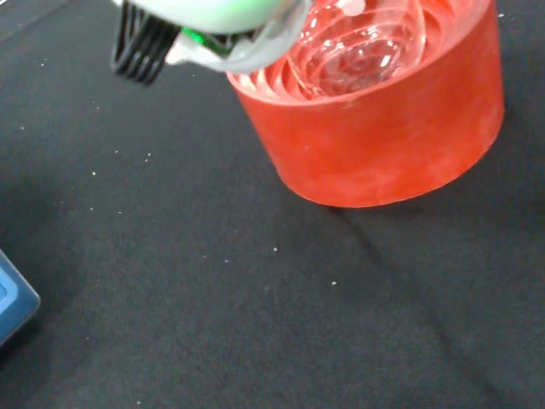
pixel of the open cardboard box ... Not in this picture.
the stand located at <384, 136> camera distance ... 16.3 cm.
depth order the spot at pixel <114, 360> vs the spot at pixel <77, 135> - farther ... The spot at pixel <77, 135>.
